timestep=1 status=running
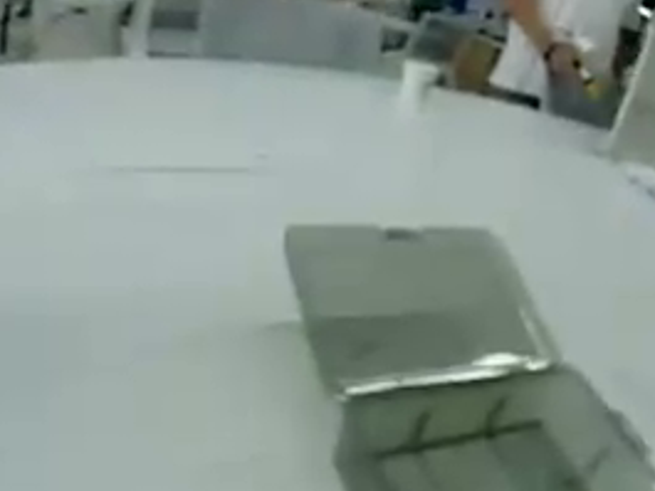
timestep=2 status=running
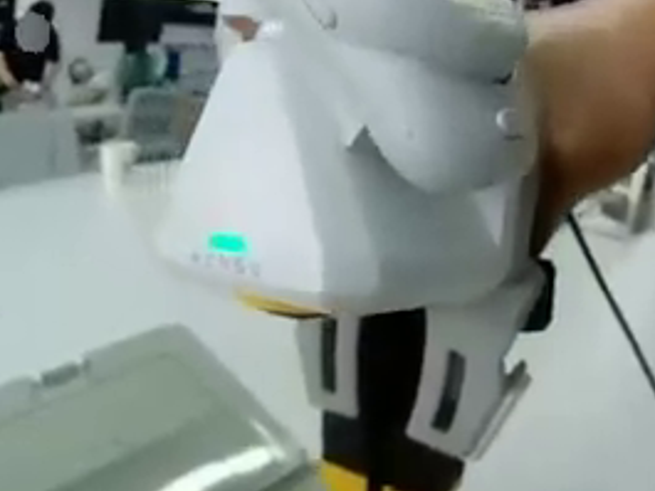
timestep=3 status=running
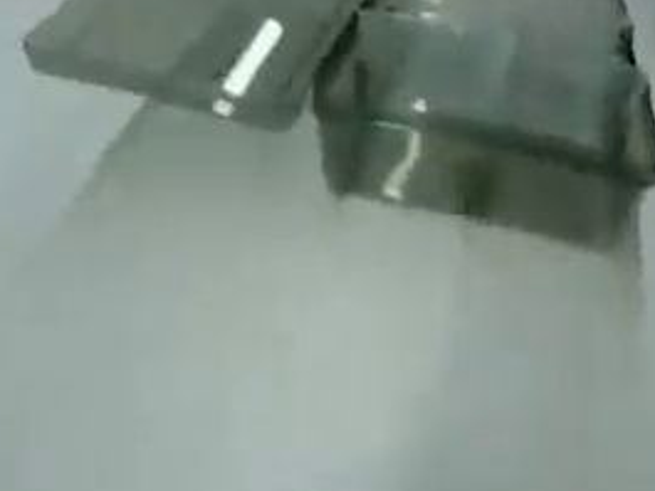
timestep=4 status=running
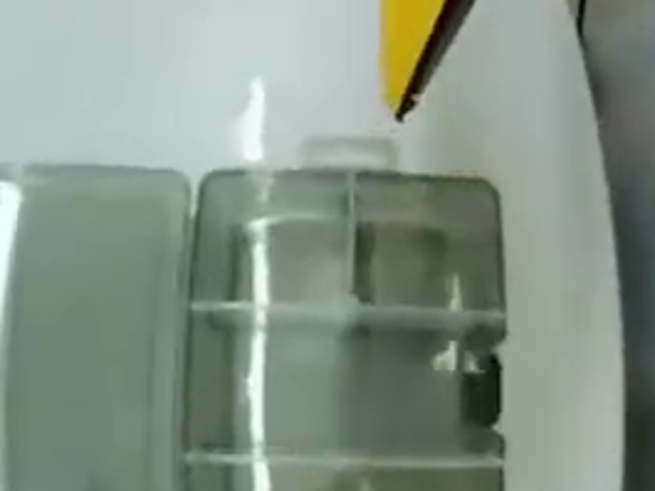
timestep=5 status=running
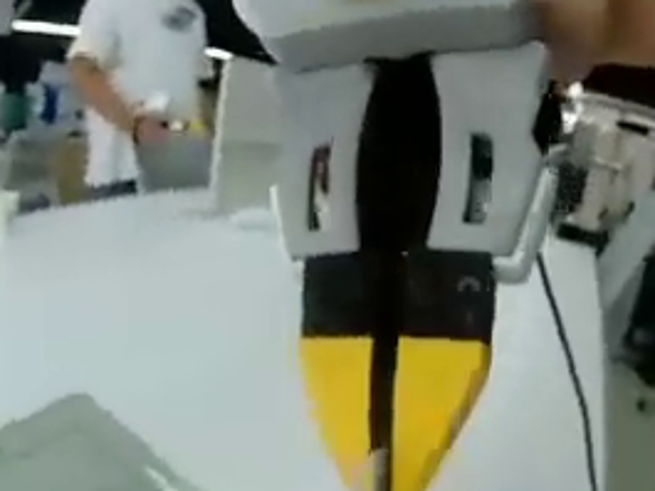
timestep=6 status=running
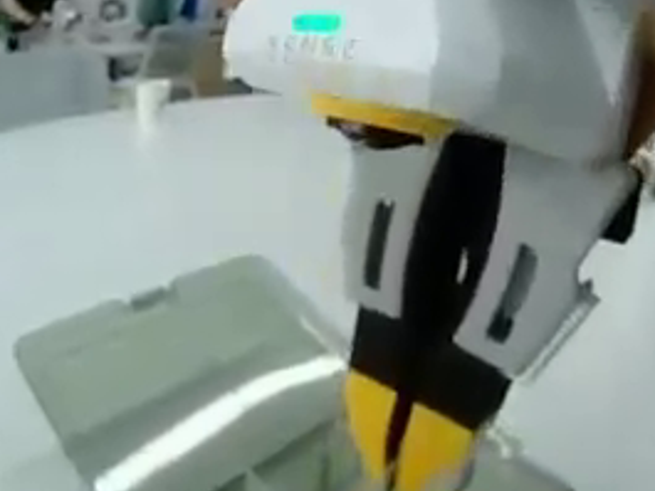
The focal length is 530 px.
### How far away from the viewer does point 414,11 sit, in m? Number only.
0.07

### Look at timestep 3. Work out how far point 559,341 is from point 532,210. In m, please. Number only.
0.05

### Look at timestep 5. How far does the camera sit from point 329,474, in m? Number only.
0.34

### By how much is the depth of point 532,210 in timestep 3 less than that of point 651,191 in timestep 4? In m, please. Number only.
0.07

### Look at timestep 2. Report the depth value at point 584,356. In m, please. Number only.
0.48

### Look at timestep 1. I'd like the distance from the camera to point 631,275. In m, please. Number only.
0.58

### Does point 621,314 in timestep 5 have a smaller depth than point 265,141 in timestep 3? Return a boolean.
false

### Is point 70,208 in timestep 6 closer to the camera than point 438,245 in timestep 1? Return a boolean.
false

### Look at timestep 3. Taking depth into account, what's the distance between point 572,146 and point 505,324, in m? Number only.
0.06

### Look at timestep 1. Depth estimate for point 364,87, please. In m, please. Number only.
1.11

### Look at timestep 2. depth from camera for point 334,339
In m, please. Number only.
0.17

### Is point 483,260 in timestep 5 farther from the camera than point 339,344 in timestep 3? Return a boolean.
false

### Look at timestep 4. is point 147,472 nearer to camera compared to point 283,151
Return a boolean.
true

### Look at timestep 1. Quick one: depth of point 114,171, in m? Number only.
0.53

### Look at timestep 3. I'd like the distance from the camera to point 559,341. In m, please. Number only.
0.16

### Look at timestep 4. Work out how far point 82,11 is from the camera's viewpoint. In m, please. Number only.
0.29

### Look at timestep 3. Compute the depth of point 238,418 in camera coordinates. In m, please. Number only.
0.15

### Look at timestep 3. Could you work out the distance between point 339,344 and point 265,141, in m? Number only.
0.10

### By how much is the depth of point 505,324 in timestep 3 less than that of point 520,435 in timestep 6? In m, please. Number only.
0.15

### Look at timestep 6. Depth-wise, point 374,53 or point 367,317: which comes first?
point 374,53

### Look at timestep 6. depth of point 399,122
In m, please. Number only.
0.08

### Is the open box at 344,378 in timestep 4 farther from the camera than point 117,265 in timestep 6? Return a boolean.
false

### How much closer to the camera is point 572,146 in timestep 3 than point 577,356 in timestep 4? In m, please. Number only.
0.08

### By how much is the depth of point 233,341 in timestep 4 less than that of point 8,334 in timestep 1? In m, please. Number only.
0.07

